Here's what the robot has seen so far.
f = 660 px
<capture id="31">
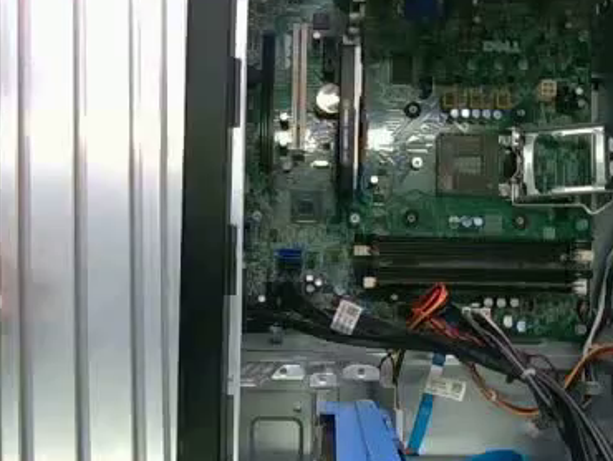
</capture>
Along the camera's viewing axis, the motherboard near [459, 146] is 45.9cm out.
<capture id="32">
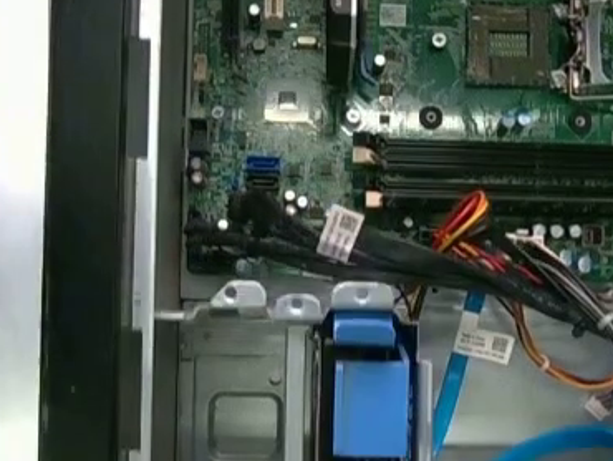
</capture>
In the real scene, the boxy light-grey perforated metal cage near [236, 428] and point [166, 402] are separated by 4.2cm, point to point.
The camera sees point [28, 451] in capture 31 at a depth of 45.6cm.
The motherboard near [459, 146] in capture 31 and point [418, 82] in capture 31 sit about 5.3cm from each other.
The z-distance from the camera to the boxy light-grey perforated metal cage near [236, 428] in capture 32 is 32.8cm.
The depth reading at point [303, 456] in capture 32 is 18.1cm.
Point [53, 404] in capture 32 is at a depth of 16.3cm.
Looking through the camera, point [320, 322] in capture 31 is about 38.4cm away.
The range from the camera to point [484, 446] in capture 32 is 32.8cm.
